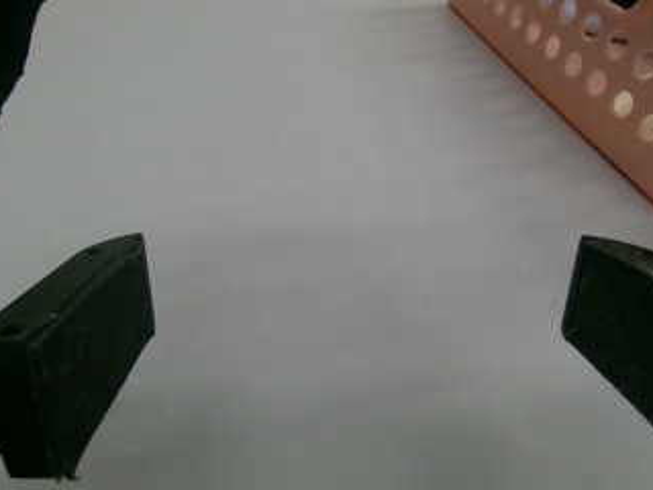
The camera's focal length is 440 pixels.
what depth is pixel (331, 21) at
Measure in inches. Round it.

Pixel (331, 21) sits about 11 in away.

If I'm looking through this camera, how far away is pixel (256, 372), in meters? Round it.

It's 0.13 m away.

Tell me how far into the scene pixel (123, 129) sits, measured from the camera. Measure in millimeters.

It's about 197 mm away.

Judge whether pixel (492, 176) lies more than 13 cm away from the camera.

Yes.

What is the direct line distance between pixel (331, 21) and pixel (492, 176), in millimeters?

Roughly 154 mm.

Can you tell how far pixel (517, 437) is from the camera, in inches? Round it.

Pixel (517, 437) sits about 5 in away.

